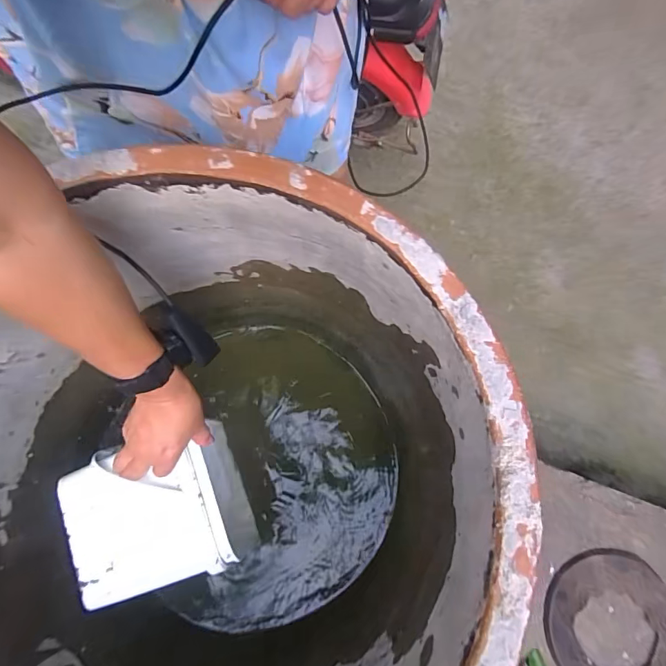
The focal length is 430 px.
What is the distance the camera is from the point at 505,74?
134.3cm

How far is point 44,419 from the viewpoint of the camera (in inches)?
25.01

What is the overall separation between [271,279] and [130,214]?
20.7 centimetres

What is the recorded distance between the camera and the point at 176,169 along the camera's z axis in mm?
421

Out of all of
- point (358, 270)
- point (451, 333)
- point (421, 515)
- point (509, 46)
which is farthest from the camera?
point (509, 46)

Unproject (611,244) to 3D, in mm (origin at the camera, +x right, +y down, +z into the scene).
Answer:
(782, -247, 1157)

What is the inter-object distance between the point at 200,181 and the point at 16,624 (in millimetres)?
567

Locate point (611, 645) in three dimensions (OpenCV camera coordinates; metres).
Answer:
(0.460, 0.517, 0.661)

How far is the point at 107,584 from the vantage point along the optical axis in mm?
535

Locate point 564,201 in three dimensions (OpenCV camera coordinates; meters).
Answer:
(0.669, -0.377, 1.202)

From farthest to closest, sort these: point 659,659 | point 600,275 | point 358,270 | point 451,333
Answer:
point 600,275 > point 659,659 > point 358,270 > point 451,333

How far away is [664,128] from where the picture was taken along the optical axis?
48.65 inches

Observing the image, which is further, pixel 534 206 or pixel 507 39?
pixel 507 39

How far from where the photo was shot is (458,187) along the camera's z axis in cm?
120.9

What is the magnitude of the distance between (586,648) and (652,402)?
60.2cm

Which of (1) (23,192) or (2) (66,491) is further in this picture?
(2) (66,491)

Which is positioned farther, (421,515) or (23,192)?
(421,515)

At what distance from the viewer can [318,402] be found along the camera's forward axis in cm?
73.5

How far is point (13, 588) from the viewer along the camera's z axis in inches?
21.82

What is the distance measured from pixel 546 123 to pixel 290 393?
114.0cm

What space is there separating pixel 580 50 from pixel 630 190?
55.3 cm

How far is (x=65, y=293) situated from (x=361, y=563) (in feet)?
1.822

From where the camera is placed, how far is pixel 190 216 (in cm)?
49.7
